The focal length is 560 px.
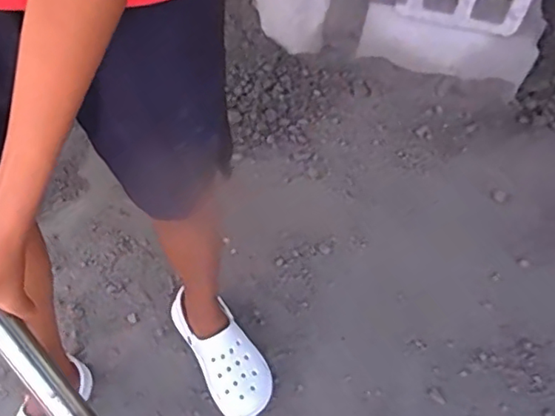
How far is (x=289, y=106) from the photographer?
1.446 m

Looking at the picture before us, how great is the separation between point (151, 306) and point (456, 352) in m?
0.538

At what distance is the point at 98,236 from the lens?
1121 mm

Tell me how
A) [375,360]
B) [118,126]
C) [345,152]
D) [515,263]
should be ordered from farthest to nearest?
[345,152]
[515,263]
[375,360]
[118,126]

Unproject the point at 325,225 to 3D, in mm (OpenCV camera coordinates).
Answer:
(90, 35, 1210)

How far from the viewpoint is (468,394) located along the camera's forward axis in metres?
1.010

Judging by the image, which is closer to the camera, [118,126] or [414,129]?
[118,126]

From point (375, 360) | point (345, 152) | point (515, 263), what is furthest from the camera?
point (345, 152)

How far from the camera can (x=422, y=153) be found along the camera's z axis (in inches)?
54.80

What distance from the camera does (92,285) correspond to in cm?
103.7

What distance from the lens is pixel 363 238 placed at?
120.2 centimetres

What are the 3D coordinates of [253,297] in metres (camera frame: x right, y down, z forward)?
(-0.052, 0.168, 1.074)

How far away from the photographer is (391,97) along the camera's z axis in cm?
153.3

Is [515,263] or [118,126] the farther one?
[515,263]

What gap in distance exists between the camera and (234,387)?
90.6 centimetres

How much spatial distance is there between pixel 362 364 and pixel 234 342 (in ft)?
0.769

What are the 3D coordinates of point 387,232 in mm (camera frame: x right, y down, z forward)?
(212, 49, 1220)

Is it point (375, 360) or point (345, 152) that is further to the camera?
point (345, 152)

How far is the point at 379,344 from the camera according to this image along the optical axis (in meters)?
1.051

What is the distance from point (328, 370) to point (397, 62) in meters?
0.895

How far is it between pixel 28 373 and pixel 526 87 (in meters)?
1.460

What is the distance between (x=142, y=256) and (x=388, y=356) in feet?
1.598

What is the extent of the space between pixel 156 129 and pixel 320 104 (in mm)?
1013
